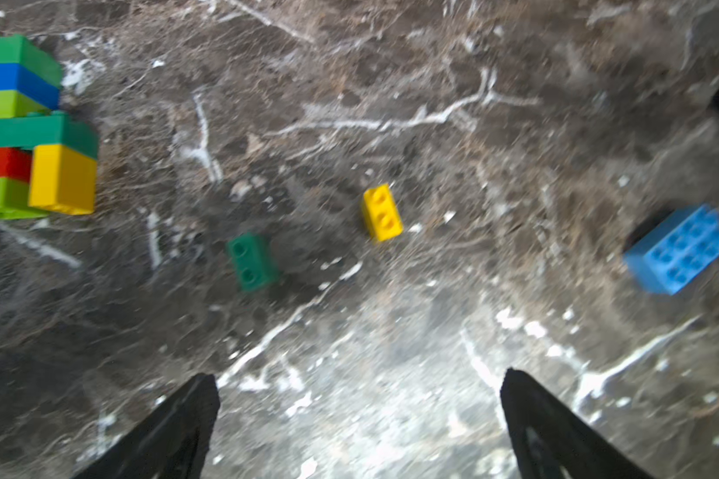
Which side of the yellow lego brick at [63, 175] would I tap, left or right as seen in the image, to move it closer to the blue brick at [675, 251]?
Left.
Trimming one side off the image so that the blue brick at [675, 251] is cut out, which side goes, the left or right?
Right.
